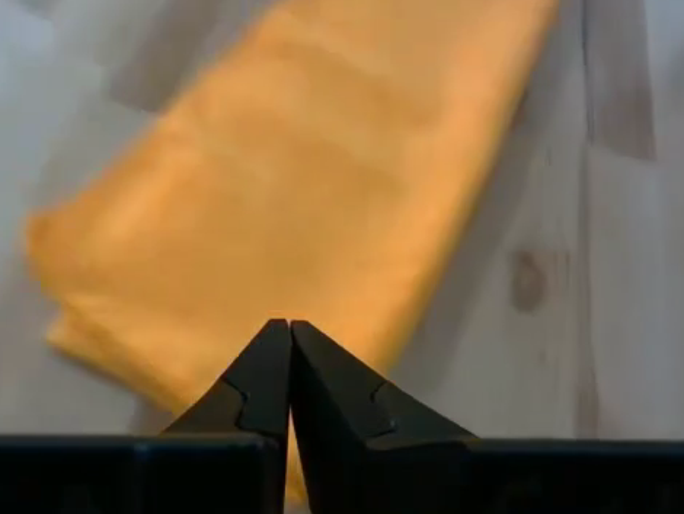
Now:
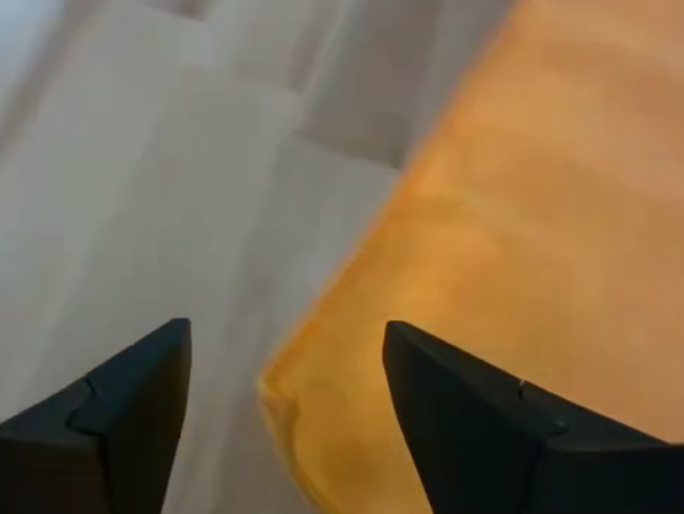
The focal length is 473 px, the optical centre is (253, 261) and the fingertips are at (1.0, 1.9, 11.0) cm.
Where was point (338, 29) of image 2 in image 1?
[143, 27]
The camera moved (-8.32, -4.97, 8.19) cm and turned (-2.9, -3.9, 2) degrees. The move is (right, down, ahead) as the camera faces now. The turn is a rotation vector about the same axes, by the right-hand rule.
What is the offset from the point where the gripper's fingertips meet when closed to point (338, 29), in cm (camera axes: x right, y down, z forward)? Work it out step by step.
In image 1: (143, 27)
Lens distortion: small
With the camera's turn undone = (143, 27) rotated by (2.9, 3.9, -2) degrees = (165, 4)
Shift in x = 165 - 338 = -173 px
Pixels from centre = 165 - 253 = -88 px
Depth = (focal length * move right - pixels from centre * move ahead) / shift = (473 * (-8.32) - (-88) * 8.19) / (-173) = (-3935.36 - (-720.72)) / (-173) = -3214.64 / (-173) = 18.6 cm
Right of the camera = (x - centre x) * depth / focal length = (338 - 253) * 18.6 / 473 = 3.3 cm
Down from the camera = (y - centre y) * depth / focal length = (29 - 261) * 18.6 / 473 = -9.1 cm
Offset = (right, down, depth) - fingertips = (3.3, -9.1, 18.6) - (1.0, 1.9, 11.0) = (2.3, -11.0, 7.6) cm
Would the fingertips close on that exact spot? no
